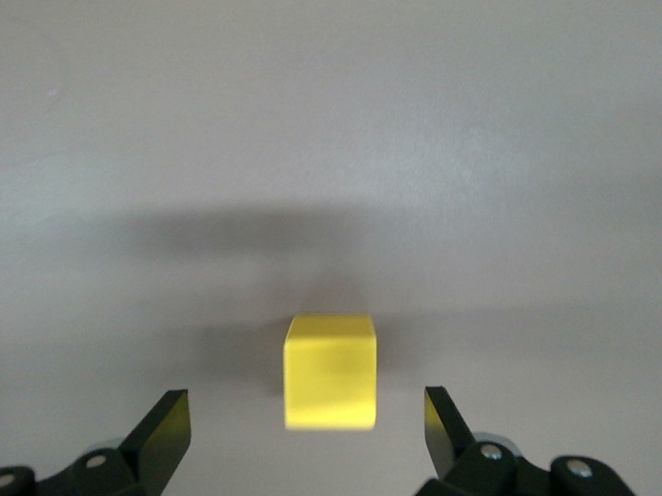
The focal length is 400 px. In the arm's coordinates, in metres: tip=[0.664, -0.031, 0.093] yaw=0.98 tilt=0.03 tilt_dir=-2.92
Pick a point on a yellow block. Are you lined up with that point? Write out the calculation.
Yellow block: pixel (329, 353)
Spot straight below the gripper: (313, 359)
Offset right in the image ≈ 0.009 m
Offset up in the image ≈ 0.003 m
Image right, in the arm's axes = (cos(yaw), sin(yaw)) = (cos(0.98), sin(0.98)) = (0.557, 0.830)
Image up, in the arm's axes = (-sin(yaw), cos(yaw)) = (-0.830, 0.557)
Move = offset right * image right + offset up * image up = 0.009 * (0.557, 0.830) + 0.003 * (-0.830, 0.557) = (0.003, 0.009) m
New position = tip + move = (0.664, -0.031) + (0.003, 0.009) = (0.667, -0.022) m
Distance to move = sqrt(0.003^2 + 0.009^2) = 0.009 m
Lined up (within 0.02 m)? 0.009 < 0.02, so yes
